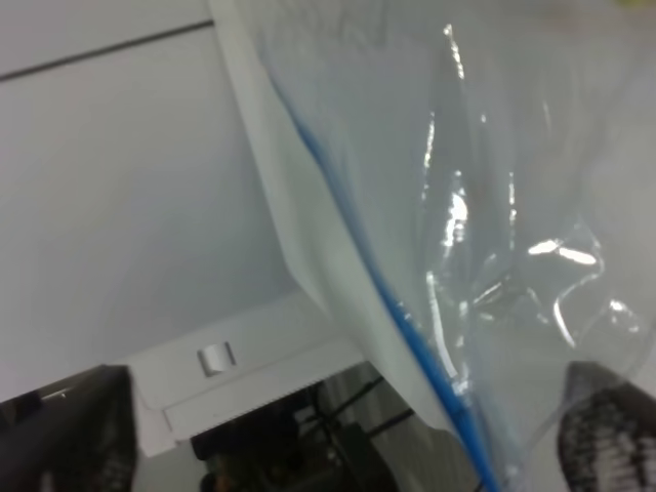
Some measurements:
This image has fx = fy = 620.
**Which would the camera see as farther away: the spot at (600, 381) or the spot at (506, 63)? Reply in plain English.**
The spot at (506, 63) lies farther out.

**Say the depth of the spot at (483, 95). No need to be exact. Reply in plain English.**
Somewhere near 303 mm.

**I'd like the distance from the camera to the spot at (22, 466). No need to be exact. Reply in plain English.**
Looks like 85 mm.

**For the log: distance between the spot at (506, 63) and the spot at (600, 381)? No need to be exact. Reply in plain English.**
That's roughly 204 mm.

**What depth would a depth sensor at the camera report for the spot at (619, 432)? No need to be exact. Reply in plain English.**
Its depth is about 103 mm.

